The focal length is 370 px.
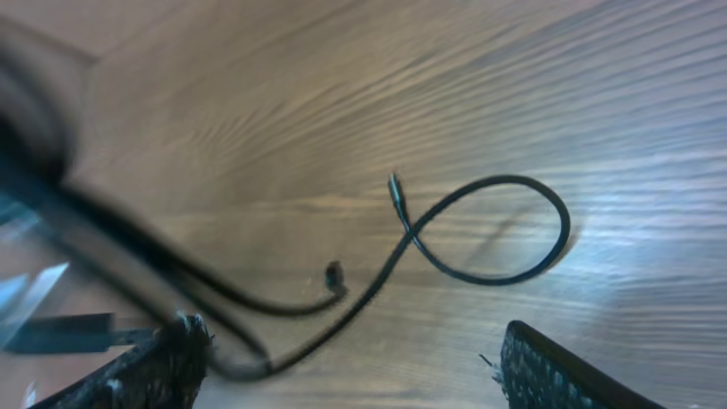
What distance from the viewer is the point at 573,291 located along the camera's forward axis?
235mm

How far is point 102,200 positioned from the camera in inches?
27.33

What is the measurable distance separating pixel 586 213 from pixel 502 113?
3.72 inches

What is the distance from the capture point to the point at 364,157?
0.349 m

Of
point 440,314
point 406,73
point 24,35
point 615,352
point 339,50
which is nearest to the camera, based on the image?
point 615,352

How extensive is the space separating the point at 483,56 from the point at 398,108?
0.083 meters

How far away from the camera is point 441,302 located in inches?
11.17

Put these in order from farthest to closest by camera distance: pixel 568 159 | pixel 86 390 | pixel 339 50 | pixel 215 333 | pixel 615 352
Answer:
pixel 215 333 → pixel 339 50 → pixel 568 159 → pixel 615 352 → pixel 86 390

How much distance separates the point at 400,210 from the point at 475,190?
0.066 metres

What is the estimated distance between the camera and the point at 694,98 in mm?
215

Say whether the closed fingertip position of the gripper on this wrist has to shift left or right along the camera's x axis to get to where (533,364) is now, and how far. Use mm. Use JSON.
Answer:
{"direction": "right", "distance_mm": 37}

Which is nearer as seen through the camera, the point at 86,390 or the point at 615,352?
the point at 86,390

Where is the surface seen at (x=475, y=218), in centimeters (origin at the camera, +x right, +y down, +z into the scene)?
(8.7, 1.2, 27.9)

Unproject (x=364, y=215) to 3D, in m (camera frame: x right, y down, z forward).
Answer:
(0.003, 0.012, 0.339)

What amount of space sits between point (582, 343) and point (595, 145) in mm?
127

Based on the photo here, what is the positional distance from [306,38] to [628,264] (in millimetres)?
380

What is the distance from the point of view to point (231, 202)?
45.8 cm

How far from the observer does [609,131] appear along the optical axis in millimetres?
237

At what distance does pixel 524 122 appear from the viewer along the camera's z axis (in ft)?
0.885

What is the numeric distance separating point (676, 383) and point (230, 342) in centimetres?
39.3

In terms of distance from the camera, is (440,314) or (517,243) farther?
(440,314)

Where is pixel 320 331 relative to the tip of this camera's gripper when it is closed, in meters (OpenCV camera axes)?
(-0.037, 0.086, 0.252)

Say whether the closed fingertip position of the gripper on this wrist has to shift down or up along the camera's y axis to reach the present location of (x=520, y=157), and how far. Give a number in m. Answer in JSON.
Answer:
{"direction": "up", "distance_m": 0.068}

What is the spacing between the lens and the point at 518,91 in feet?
0.903

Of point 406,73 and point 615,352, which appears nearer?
point 615,352

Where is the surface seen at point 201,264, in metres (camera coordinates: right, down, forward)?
(-0.206, 0.080, 0.475)

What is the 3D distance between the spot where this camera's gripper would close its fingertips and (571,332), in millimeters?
198
